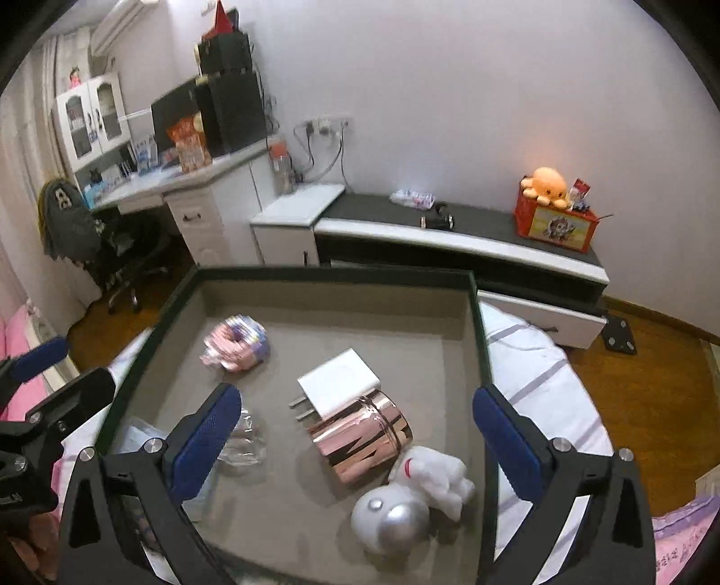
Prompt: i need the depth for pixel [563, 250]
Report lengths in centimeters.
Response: 83.4 cm

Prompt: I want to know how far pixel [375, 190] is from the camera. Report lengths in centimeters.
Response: 122.2 cm

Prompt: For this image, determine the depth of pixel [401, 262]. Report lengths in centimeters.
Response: 100.9 cm

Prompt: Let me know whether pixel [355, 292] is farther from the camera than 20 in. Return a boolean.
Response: false

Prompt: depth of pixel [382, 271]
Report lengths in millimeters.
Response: 236 mm

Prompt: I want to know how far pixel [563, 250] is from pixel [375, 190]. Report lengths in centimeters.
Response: 87.2 cm

